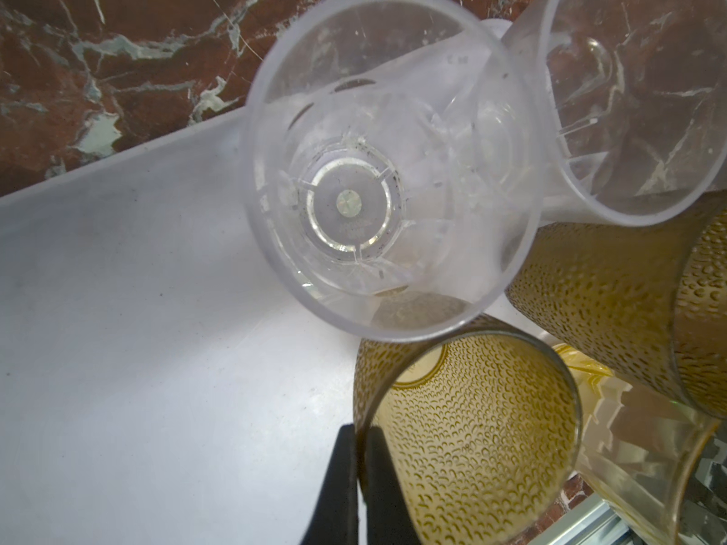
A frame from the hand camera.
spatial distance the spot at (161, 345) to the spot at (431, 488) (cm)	14
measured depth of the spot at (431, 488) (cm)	11
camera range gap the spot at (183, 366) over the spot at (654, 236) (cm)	5
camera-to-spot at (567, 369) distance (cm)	10
